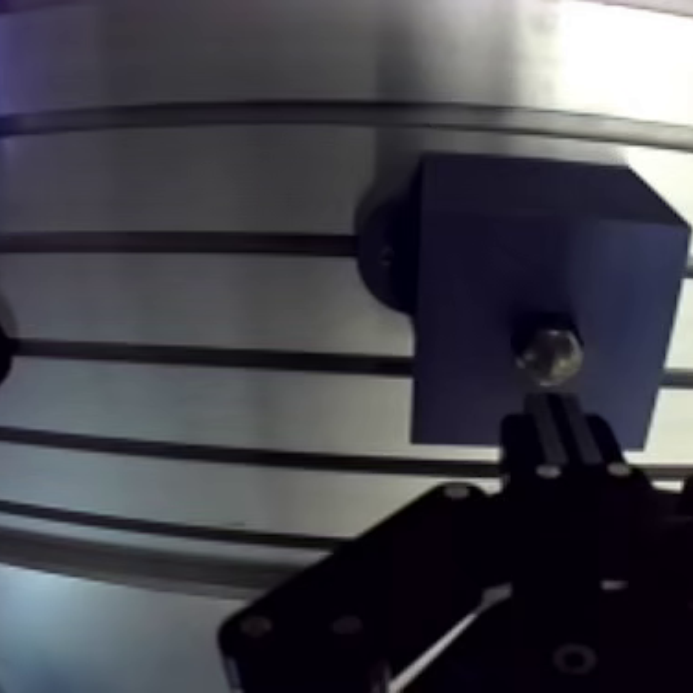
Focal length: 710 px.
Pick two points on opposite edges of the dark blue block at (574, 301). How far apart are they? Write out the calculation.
True size ~ 7.4 cm
Opposite edges: (417, 299), (677, 303)
Size in pixels = sqrt((677 - 417)**2 + (303 - 299)**2) = 260 px
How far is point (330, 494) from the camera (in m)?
0.316
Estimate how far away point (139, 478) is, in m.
0.314
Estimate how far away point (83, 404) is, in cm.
29.5
